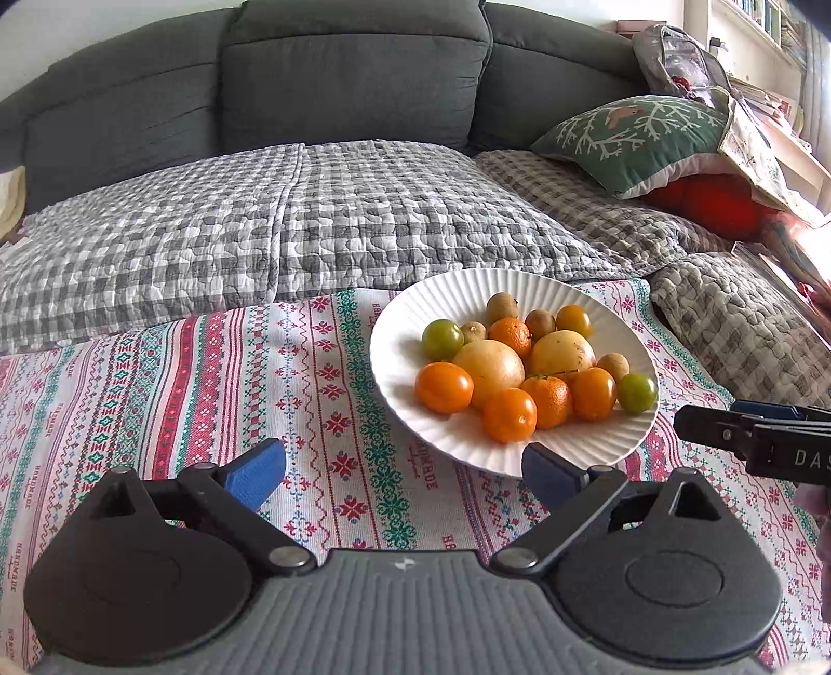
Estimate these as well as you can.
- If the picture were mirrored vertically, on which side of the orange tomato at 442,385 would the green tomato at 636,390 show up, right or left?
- Right
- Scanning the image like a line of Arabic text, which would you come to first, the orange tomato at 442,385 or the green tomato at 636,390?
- The green tomato
